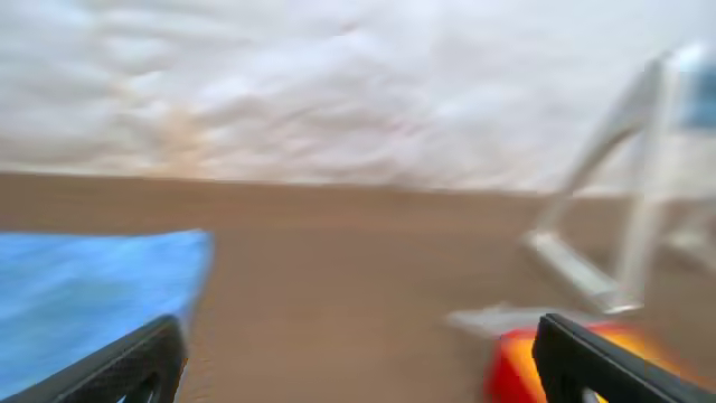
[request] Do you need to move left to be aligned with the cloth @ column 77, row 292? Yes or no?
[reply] yes
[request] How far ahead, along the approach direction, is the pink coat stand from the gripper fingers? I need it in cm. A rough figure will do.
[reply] I can't spot any pink coat stand.
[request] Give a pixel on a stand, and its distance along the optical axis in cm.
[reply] column 640, row 233, 39 cm
